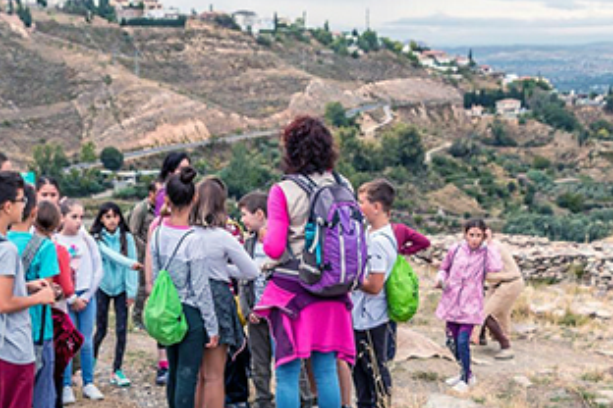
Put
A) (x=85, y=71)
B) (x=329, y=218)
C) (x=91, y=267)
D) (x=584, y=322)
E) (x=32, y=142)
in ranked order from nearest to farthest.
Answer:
(x=329, y=218) → (x=91, y=267) → (x=584, y=322) → (x=32, y=142) → (x=85, y=71)

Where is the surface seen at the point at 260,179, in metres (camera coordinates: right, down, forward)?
(-2.43, -1.22, 39.66)

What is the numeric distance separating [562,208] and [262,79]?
145 feet

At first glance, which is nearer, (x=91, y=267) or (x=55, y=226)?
(x=55, y=226)

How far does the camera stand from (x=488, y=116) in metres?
74.6

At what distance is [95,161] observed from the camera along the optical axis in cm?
5361

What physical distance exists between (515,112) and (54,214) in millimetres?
78936

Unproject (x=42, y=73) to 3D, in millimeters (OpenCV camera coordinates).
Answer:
(-23953, -11820, 68777)

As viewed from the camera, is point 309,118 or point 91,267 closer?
point 309,118

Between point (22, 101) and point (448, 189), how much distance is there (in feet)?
128

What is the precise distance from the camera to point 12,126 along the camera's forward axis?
2317 inches

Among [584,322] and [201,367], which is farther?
[584,322]

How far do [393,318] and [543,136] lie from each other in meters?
64.6

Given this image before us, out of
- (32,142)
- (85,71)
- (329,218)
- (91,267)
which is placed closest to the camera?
(329,218)

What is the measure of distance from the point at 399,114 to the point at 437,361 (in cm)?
6130

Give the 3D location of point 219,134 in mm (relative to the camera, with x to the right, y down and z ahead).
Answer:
(-6984, -5435, 60940)

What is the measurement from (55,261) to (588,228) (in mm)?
24488

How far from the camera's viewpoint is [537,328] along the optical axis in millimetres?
9620

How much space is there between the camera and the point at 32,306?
148 inches

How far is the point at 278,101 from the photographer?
241ft

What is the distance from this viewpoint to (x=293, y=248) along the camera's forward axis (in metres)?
3.98

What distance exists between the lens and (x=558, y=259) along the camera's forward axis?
45.1 feet

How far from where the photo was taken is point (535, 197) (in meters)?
42.9
